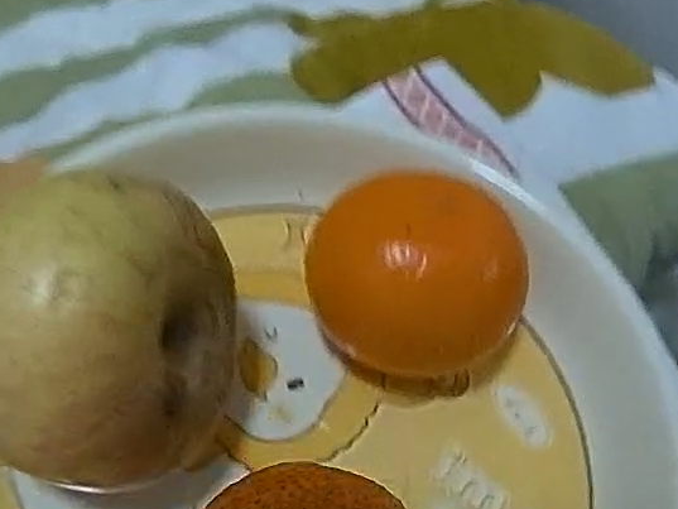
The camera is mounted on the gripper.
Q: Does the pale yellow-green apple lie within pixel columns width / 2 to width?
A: no
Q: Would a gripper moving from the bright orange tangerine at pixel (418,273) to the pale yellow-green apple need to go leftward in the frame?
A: yes
